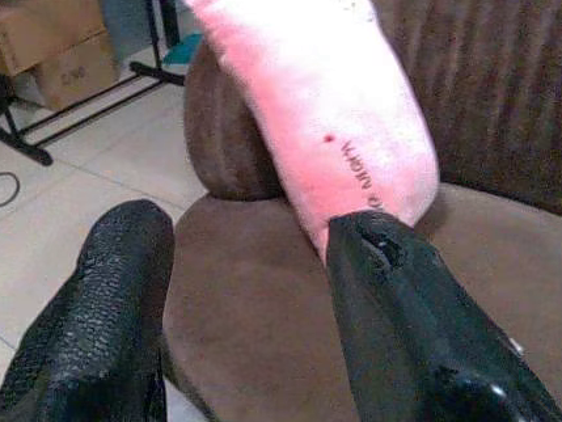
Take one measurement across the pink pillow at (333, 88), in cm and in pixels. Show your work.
True size ~ 19.7 cm
Edges: (258, 128), (395, 56)
Size in the image = sqrt((395 - 258)**2 + (128 - 56)**2) = 155 px
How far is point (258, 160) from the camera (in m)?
0.772
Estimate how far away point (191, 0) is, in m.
0.605
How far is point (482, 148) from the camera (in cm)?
75.1
